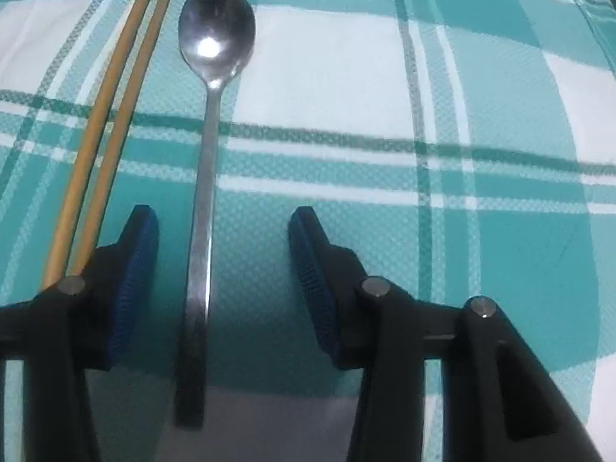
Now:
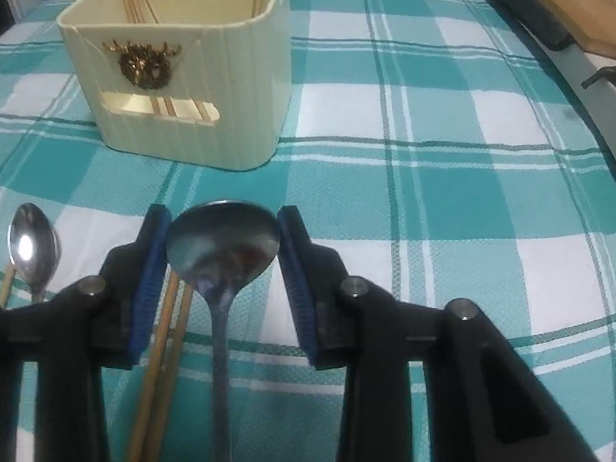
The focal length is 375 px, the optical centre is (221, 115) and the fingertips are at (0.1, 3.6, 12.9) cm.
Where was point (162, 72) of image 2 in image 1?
out of view
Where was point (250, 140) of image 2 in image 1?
out of view
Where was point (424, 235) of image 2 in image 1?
[437, 19]
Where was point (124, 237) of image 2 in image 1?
[67, 17]
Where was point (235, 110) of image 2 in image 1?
out of view
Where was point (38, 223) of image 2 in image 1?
out of view
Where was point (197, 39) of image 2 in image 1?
out of view
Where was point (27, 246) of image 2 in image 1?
out of view
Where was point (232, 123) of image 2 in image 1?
out of view
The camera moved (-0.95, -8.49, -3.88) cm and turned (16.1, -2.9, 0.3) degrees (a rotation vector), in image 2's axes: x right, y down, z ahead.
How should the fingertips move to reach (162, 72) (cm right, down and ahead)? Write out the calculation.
Match in image 1: out of view, so can't triangulate
Estimated depth ~ 24.1 cm
Right of the camera = (x - centre x) * depth / focal length = (162 - 221) * 24.1 / 375 = -3.8 cm
Down from the camera = (y - centre y) * depth / focal length = (72 - 115) * 24.1 / 375 = -2.8 cm
From the fingertips = (right, down, depth) - fingertips = (-3.8, -2.8, 24.1) - (0.1, 3.6, 12.9) = (-3.9, -6.4, 11.2) cm
Between the fingers? no
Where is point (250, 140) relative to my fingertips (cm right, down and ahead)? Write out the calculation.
Match in image 1: out of view, so can't triangulate
Estimated depth ~ 26.8 cm
Right of the camera = (x - centre x) * depth / focal length = (250 - 221) * 26.8 / 375 = 2.1 cm
Down from the camera = (y - centre y) * depth / focal length = (140 - 115) * 26.8 / 375 = 1.8 cm
From the fingertips = (right, down, depth) - fingertips = (2.1, 1.8, 26.8) - (0.1, 3.6, 12.9) = (2.0, -1.8, 13.9) cm
Between the fingers? no
